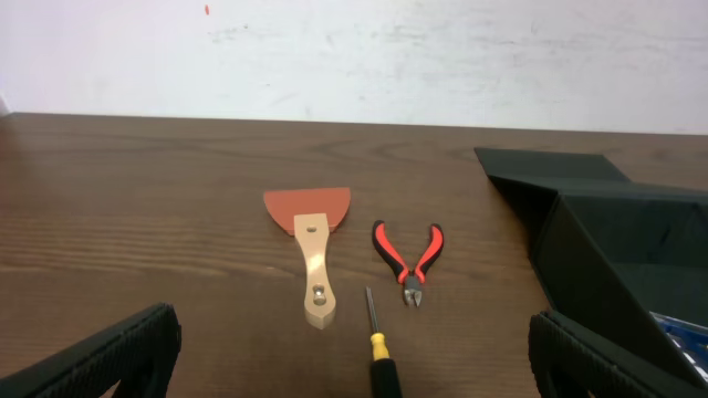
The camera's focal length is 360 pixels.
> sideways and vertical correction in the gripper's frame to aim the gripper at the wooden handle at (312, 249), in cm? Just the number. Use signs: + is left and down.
(4.1, 11.7)
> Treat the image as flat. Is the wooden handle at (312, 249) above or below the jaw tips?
above
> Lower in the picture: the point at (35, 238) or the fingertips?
the fingertips
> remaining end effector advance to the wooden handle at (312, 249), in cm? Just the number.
21.1
